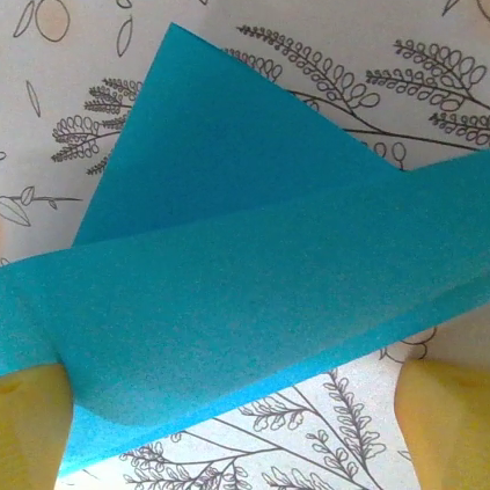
1. What about the teal-blue paper sheet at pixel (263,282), within 1.1 centimetres of the jaw tips?
no
